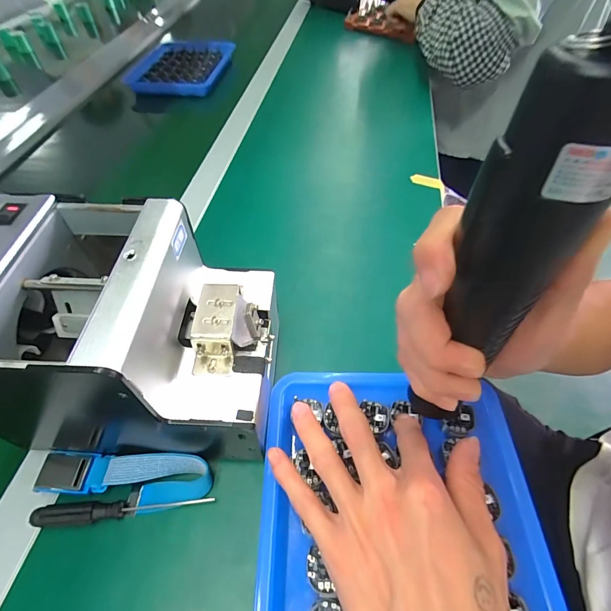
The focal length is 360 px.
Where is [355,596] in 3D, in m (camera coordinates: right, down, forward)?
(0.025, 0.147, 0.181)

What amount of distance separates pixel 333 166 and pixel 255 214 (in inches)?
6.45

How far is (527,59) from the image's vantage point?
0.687m

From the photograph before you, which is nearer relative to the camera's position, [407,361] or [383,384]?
[407,361]

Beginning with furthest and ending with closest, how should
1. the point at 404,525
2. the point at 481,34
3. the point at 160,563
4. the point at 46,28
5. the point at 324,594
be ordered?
1. the point at 46,28
2. the point at 481,34
3. the point at 160,563
4. the point at 324,594
5. the point at 404,525

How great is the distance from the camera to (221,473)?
0.267 metres

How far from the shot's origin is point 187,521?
252 mm

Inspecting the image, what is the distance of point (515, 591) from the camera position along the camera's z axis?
0.213 meters

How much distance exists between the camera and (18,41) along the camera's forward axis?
0.876m

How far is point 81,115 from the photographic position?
145.7cm

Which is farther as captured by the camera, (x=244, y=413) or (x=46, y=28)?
(x=46, y=28)

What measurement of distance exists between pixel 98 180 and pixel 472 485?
200.4cm

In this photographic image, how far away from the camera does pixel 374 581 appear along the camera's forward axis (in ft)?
0.582

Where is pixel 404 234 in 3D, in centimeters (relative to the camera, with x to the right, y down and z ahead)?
(12.1, -8.6, 43.8)

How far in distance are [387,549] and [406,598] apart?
2.0cm

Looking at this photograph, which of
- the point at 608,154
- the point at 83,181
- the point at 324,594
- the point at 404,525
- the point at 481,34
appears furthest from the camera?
the point at 83,181

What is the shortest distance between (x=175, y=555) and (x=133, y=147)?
178.8cm

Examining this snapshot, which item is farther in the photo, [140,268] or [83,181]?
[83,181]

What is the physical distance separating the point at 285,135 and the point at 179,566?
554 mm

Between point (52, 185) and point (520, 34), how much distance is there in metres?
1.841

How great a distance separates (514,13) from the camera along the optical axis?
51.9cm

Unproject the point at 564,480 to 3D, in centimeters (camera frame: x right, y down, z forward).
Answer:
(37.1, 25.0, 51.4)

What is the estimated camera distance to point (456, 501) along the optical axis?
0.677 ft
